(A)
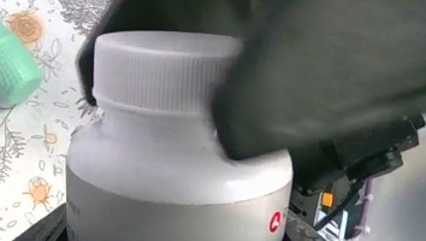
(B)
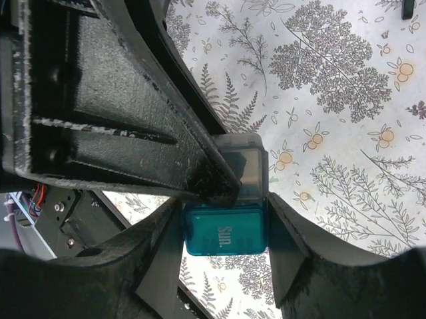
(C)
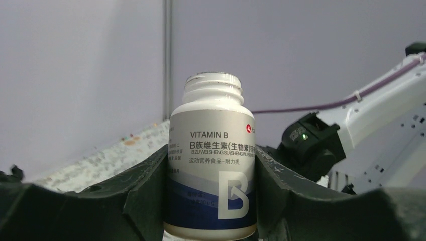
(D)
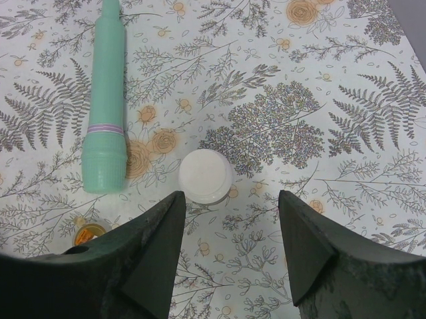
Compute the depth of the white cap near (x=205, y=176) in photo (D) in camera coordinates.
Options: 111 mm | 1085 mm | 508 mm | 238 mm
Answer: 238 mm
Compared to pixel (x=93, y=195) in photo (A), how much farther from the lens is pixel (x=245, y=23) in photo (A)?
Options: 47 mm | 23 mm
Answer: 47 mm
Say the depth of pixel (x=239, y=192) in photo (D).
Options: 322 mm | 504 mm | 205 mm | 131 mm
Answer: 322 mm
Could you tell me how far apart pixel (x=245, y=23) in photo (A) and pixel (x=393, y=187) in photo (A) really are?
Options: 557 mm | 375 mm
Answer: 557 mm
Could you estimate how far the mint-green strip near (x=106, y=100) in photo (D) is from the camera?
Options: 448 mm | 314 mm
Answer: 314 mm
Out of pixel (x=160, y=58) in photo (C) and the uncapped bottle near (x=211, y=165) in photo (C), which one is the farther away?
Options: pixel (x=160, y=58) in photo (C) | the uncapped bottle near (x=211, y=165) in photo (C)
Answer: pixel (x=160, y=58) in photo (C)
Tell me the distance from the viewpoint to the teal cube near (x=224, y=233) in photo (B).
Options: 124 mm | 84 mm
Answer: 124 mm
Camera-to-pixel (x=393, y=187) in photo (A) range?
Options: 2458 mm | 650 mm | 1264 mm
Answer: 650 mm
